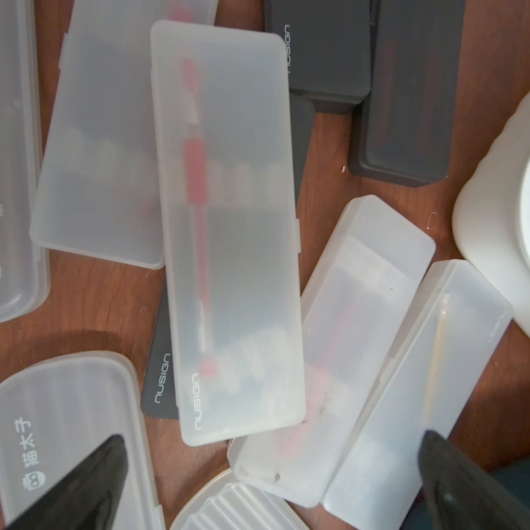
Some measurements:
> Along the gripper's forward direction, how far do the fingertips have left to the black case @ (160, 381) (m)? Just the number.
0.06
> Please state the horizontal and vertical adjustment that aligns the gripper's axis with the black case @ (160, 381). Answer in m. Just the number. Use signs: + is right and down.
[-0.07, 0.04]
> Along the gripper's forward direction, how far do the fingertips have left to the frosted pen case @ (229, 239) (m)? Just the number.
0.09
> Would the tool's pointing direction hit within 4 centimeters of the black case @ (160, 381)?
no
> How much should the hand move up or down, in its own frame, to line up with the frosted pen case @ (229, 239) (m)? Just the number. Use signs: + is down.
-0.03
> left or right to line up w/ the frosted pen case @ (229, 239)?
left
